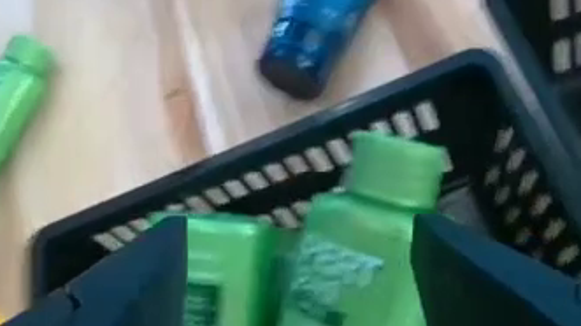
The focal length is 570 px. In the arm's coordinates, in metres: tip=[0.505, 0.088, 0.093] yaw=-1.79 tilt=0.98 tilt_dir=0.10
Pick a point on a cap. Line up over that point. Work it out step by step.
Cap: at (394, 174)
Spot straight below the gripper: (360, 281)
Gap right in the image ≈ 0.012 m
Gap up in the image ≈ 0.024 m
Image right, in the arm's axes = (cos(yaw), sin(yaw)) = (cos(-1.79), sin(-1.79)) = (-0.217, -0.976)
Image up, in the arm's axes = (-sin(yaw), cos(yaw)) = (0.976, -0.217)
Move = gap right × image right + gap up × image up = 0.012 × (-0.217, -0.976) + 0.024 × (0.976, -0.217) = (0.021, -0.017) m
Target = tip + move = (0.505, 0.088) + (0.021, -0.017) = (0.526, 0.071) m
Length of the move = √(0.021² + (-0.017)²) = 0.027 m
Lined up already (within 0.02 m)? 0.027 ≥ 0.02, so no
